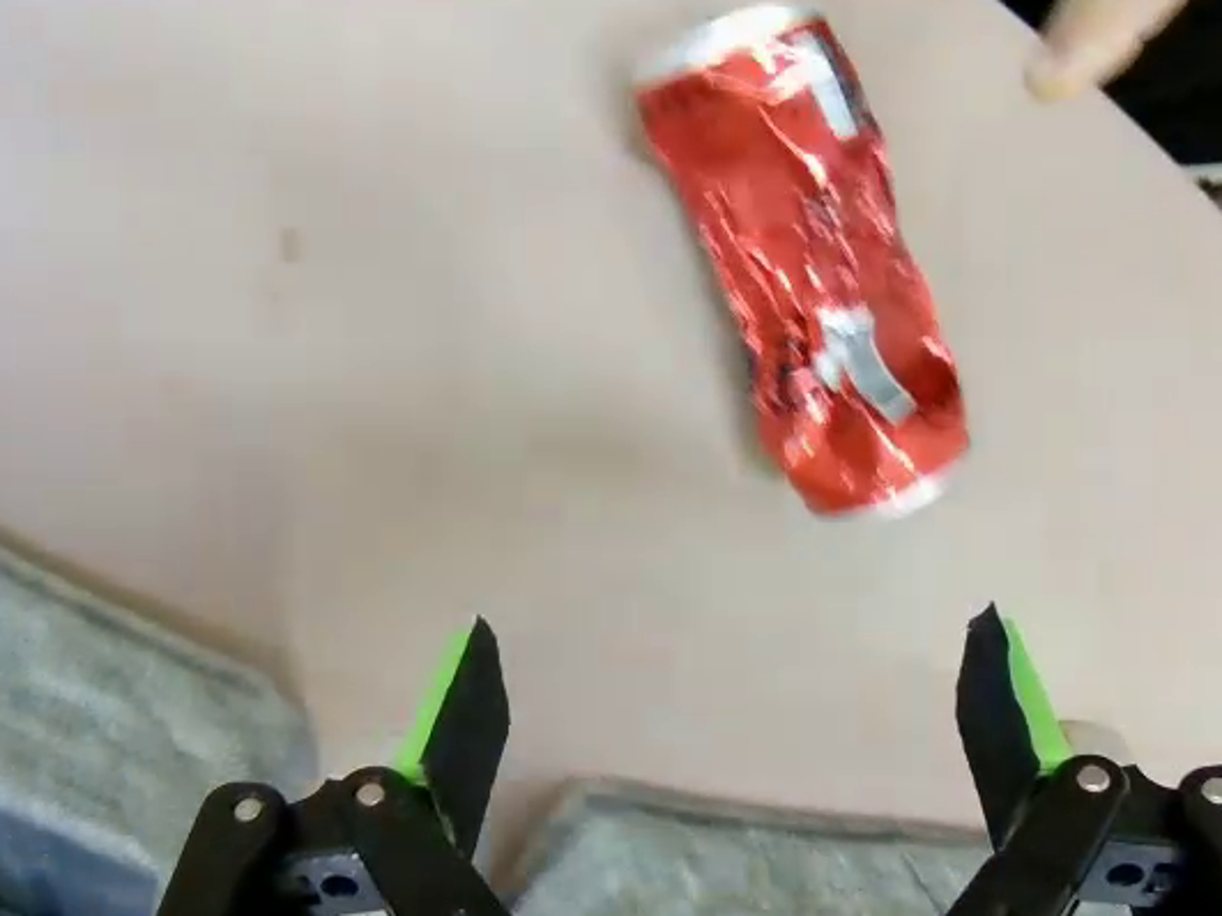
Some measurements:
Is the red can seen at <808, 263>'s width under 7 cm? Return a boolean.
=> True
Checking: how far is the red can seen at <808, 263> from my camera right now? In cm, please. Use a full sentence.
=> From the viewpoint of this photo, the red can seen at <808, 263> is 20.0 cm away.
